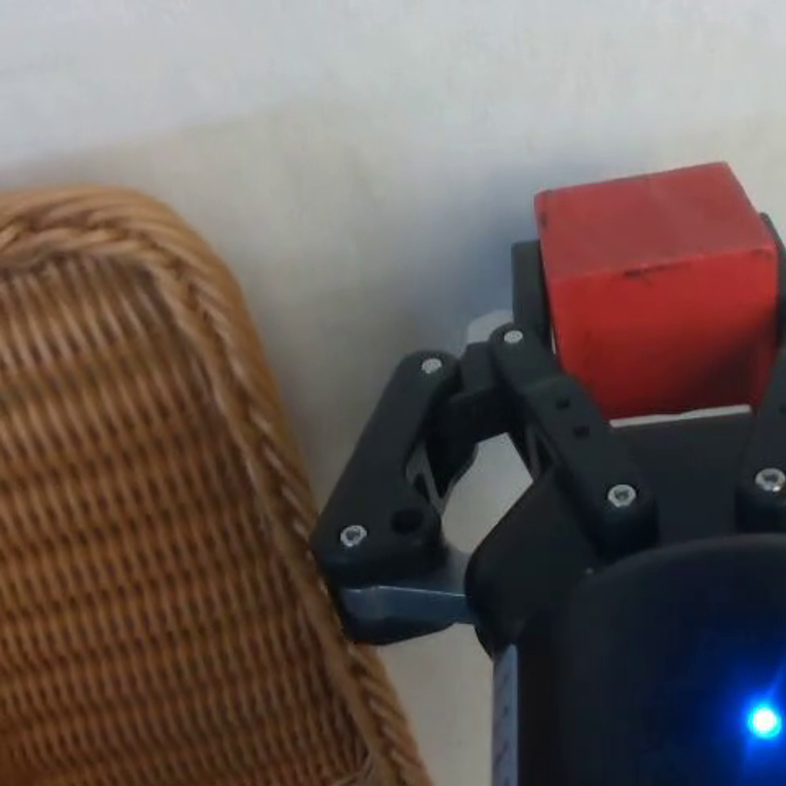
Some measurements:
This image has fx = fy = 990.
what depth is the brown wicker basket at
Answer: roughly 34.6 cm
